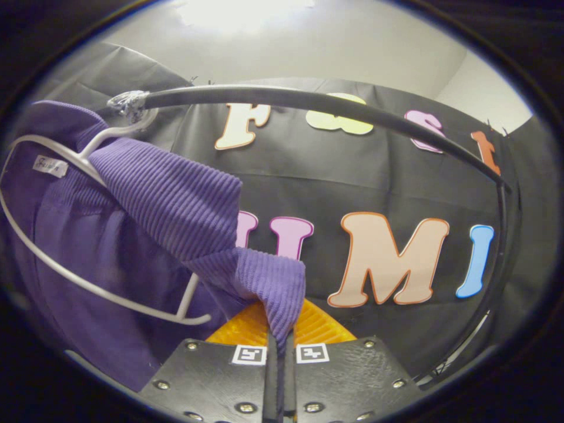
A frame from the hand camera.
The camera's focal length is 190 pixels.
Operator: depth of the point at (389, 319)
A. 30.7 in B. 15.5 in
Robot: B
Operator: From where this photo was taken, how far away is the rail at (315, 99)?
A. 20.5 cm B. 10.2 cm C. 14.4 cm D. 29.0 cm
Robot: B
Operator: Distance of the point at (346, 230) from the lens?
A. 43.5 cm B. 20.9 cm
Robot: A
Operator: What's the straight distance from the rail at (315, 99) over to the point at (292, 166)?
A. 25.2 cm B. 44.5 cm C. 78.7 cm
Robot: B
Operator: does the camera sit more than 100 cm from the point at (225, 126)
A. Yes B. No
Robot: B
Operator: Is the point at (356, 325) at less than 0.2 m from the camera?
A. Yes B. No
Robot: B
